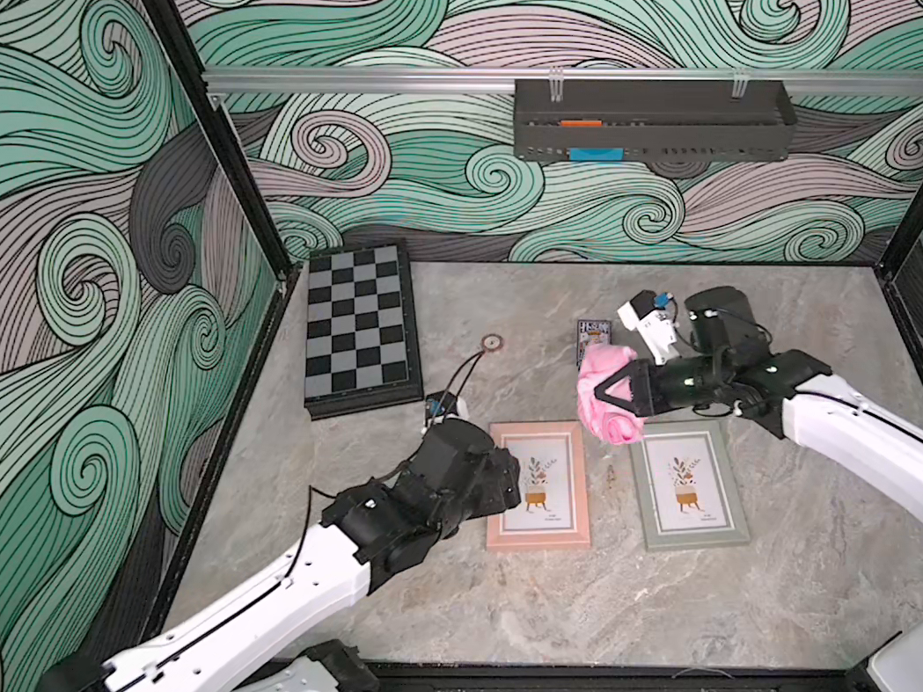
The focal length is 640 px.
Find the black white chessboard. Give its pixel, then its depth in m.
(362, 344), 1.066 m
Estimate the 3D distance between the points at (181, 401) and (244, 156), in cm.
42.1
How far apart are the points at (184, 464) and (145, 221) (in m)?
0.36
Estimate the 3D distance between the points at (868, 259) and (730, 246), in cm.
28.6
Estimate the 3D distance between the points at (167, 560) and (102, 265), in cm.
43.1
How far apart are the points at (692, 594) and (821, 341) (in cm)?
51.1
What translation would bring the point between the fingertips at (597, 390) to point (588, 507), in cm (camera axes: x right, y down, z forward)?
-0.7, 17.6, 8.6
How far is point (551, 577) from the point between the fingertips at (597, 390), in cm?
26.6
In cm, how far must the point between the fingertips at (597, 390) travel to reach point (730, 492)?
27.4
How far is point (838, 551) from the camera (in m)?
0.88
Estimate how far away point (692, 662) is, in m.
0.80
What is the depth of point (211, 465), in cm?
102.3
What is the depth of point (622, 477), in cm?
95.6
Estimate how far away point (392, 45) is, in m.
0.95
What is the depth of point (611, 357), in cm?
79.7
